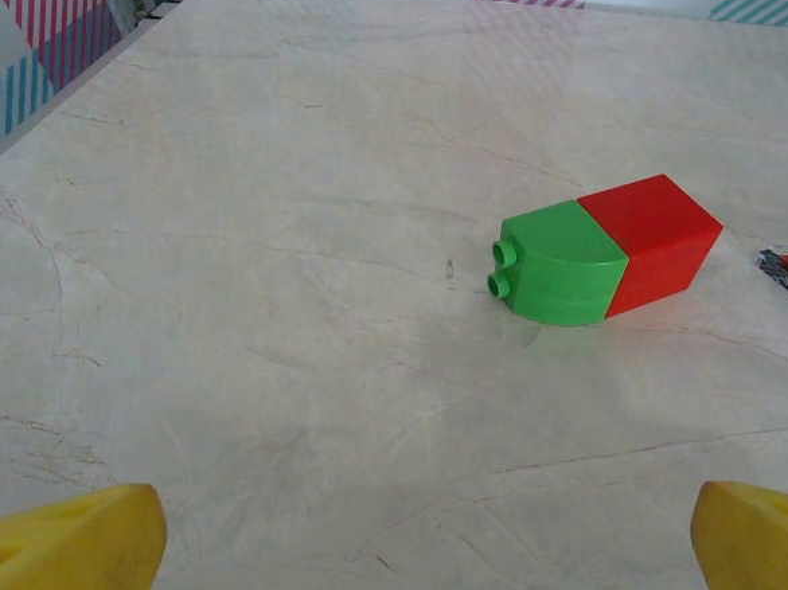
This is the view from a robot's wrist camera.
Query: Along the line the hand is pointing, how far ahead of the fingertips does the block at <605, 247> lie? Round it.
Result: 0.09 m
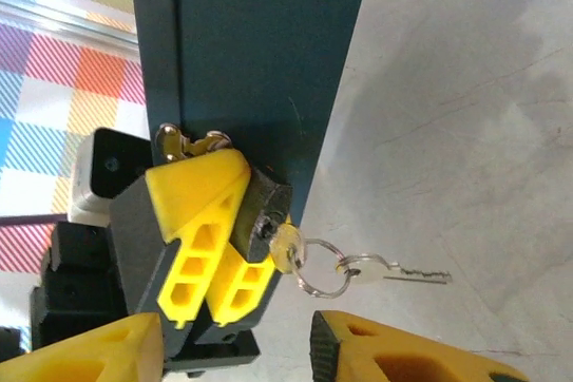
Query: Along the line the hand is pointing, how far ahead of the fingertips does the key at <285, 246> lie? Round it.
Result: 0.05 m
